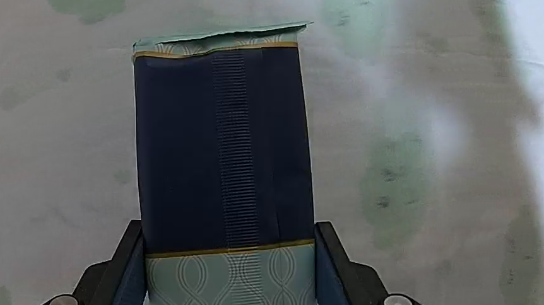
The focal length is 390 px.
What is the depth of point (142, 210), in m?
0.11
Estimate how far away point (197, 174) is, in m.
0.11
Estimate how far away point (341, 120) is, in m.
0.20
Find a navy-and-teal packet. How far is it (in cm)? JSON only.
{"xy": [221, 116], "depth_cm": 11.0}
